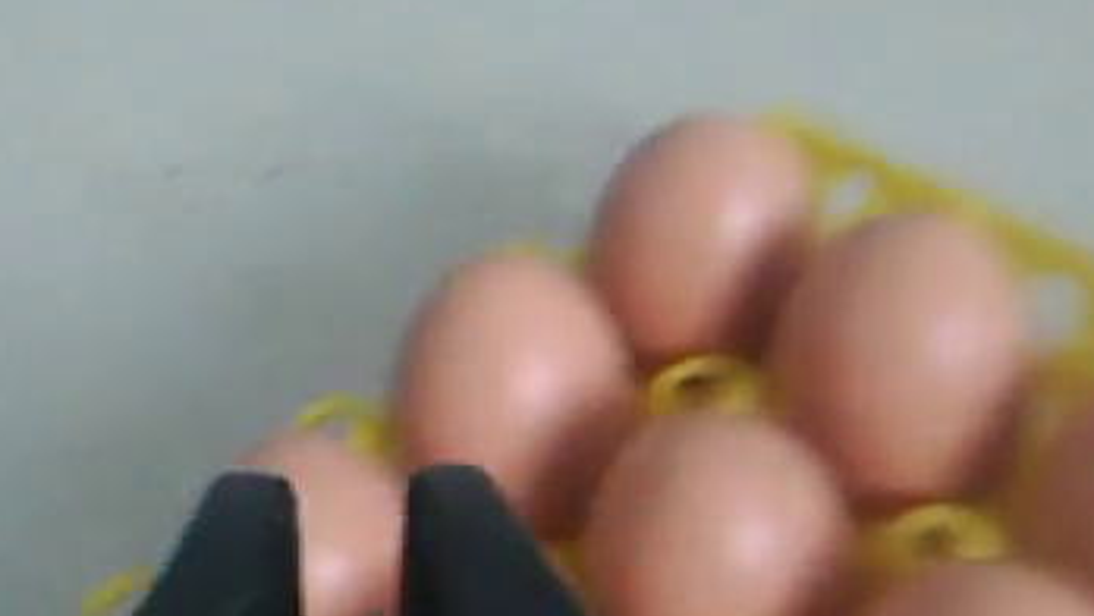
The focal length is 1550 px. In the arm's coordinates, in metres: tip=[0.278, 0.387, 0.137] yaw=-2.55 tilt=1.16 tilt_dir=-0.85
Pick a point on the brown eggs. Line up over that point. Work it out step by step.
Brown eggs: at (712, 545)
Spot straight below the gripper: below the picture
Error right in the picture ≈ 0.031 m
Error up in the picture ≈ 0.062 m
Picture right, in the arm's axes = (cos(yaw), sin(yaw)) = (cos(-2.55), sin(-2.55)) = (-0.830, -0.558)
Picture up, in the arm's axes = (-sin(yaw), cos(yaw)) = (0.558, -0.830)
Move = error right × picture right + error up × picture up = 0.031 × (-0.830, -0.558) + 0.062 × (0.558, -0.830) = (0.009, -0.069) m
New position = tip + move = (0.278, 0.387) + (0.009, -0.069) = (0.287, 0.318) m
Length of the move = √(0.009² + (-0.069)²) = 0.070 m
Lined up before moving (within 0.02 m)? 0.070 ≥ 0.02, so no
